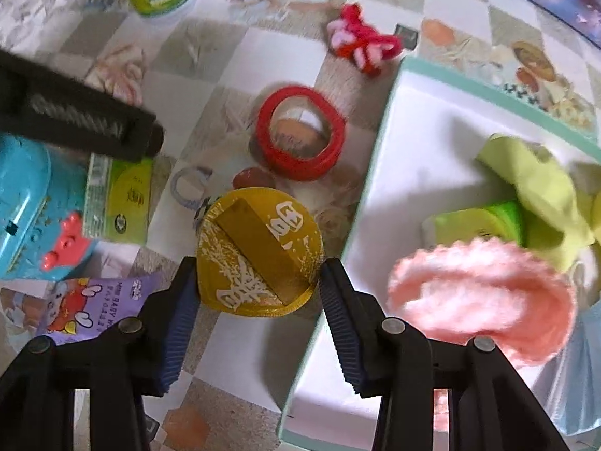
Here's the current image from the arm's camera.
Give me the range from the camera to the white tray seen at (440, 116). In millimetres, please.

In camera coordinates, the white tray seen at (440, 116) has a depth of 186 millimetres.

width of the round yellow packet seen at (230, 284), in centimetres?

The real width of the round yellow packet seen at (230, 284) is roughly 4.7 centimetres.

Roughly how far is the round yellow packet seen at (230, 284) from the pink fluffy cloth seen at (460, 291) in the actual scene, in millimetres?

Taking depth into account, the round yellow packet seen at (230, 284) and the pink fluffy cloth seen at (460, 291) are 104 millimetres apart.

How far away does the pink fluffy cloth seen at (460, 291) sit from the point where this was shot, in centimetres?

Relative to the camera, the pink fluffy cloth seen at (460, 291) sits at a depth of 11.8 centimetres.

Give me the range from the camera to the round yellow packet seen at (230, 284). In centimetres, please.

The estimated depth of the round yellow packet seen at (230, 284) from the camera is 11.1 centimetres.

